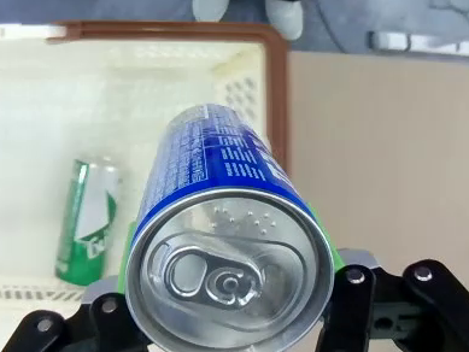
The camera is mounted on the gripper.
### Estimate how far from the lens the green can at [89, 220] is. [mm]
Approximately 416 mm.

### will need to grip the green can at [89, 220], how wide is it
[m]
Approximately 0.048 m.

